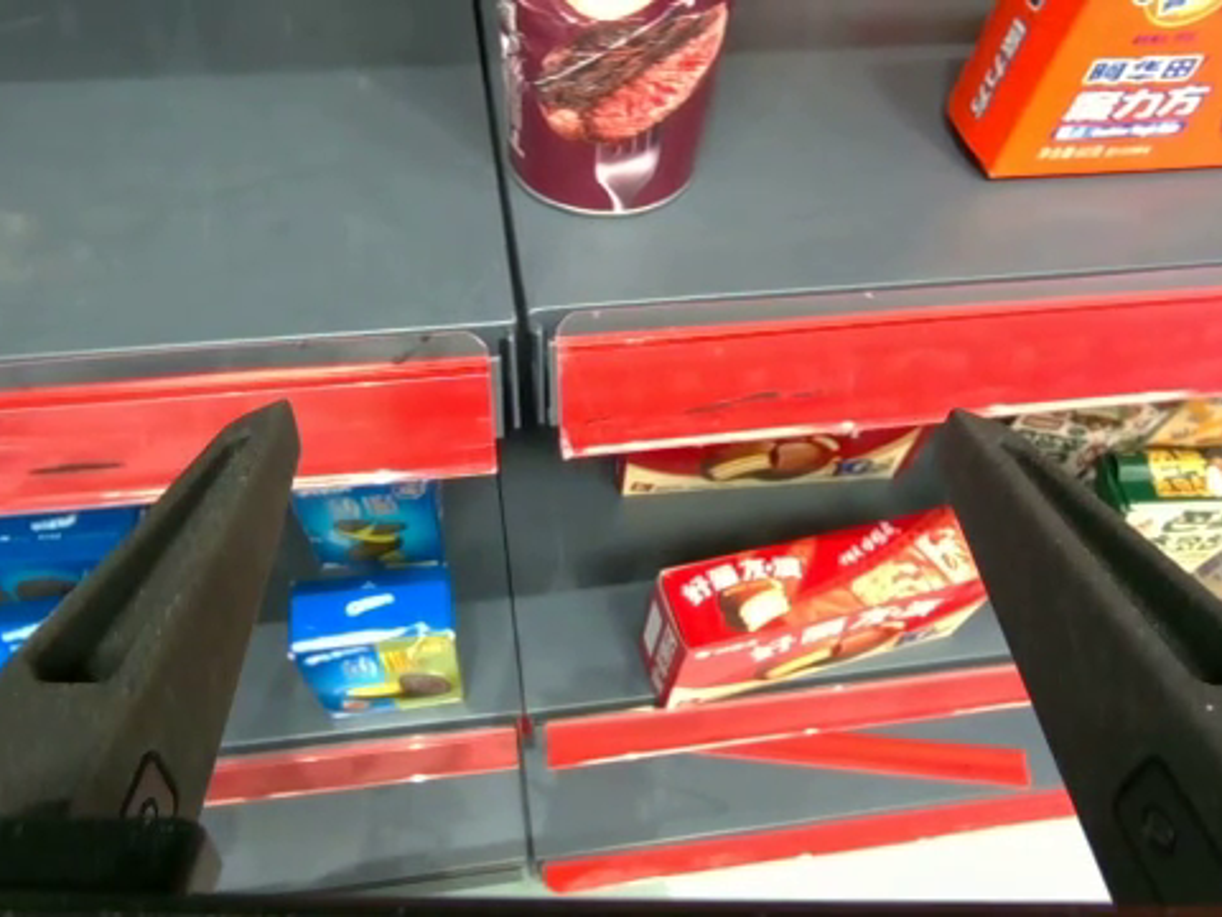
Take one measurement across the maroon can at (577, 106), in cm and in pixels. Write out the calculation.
Physical size: about 6.0 cm
Edges: (507, 106), (706, 106)
Size in the image = 706 - 507 = 199 px
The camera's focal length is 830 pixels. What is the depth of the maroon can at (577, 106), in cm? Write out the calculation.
Distance from the camera = focal length * physical size / size in the image = 830 * 6.0 / 199 = 25.0 cm
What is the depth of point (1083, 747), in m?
0.09
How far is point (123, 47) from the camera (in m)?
0.34
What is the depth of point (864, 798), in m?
0.87
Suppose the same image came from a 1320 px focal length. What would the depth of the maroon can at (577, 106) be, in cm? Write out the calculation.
Distance from the camera = focal length * physical size / size in the image = 1320 * 6.0 / 199 = 39.8 cm
